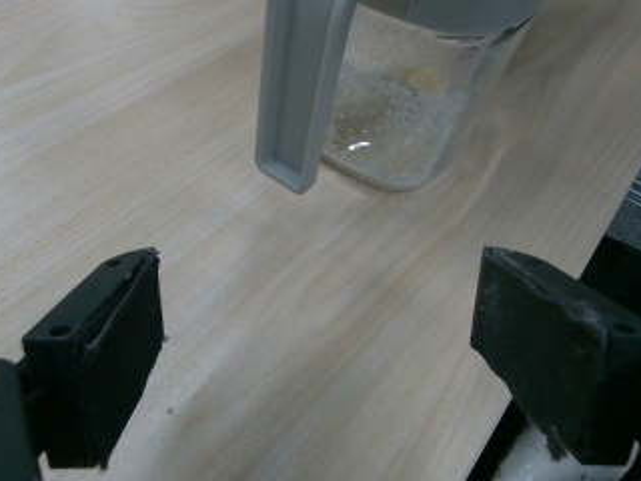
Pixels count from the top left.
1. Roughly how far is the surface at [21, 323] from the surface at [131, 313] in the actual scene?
0.079 metres
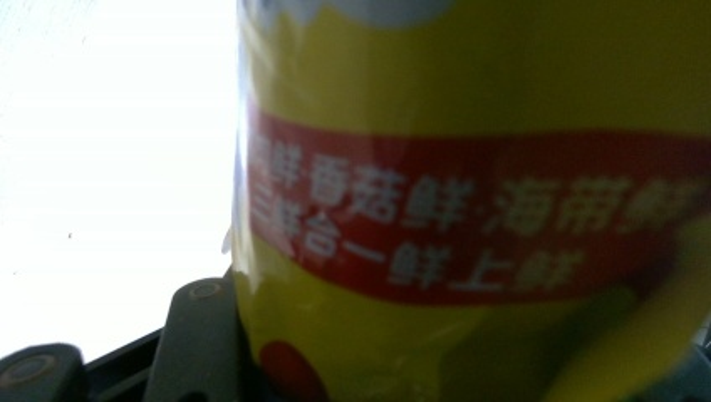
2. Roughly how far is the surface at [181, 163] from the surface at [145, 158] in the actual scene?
0.058 metres
